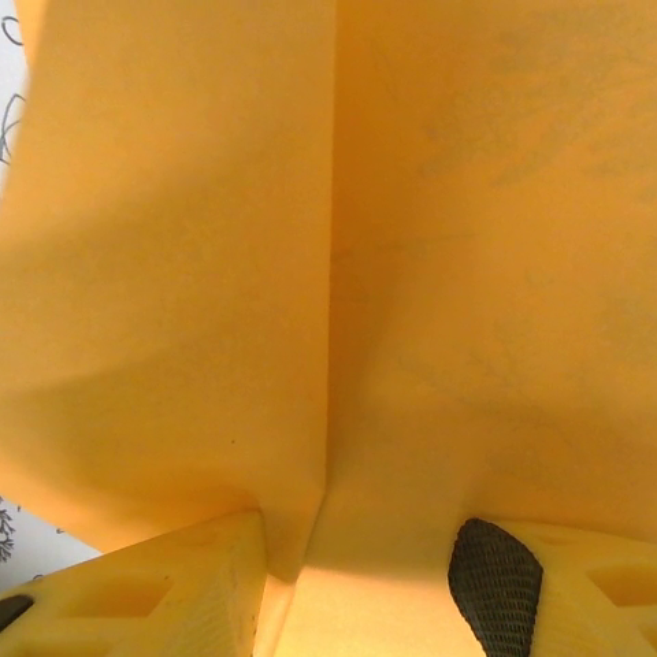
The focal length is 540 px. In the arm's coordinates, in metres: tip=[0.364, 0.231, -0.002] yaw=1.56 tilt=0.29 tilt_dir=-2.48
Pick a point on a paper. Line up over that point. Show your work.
Paper: at (492, 170)
Spot straight below the gripper: (383, 531)
Offset right in the picture ≈ 0.016 m
Offset up in the picture ≈ 0.060 m
Picture right, in the arm's axes = (cos(yaw), sin(yaw)) = (cos(1.56), sin(1.56)) = (0.011, 1.000)
Picture up, in the arm's axes = (-sin(yaw), cos(yaw)) = (-1.000, 0.011)
Move = offset right * picture right + offset up * picture up = 0.016 * (0.011, 1.000) + 0.060 * (-1.000, 0.011) = (-0.060, 0.017) m
New position = tip + move = (0.364, 0.231) + (-0.060, 0.017) = (0.304, 0.248) m
Distance to move = sqrt((-0.060)^2 + 0.017^2) = 0.062 m
Lined up to begin with (within 0.02 m)? 0.062 >= 0.02, so no
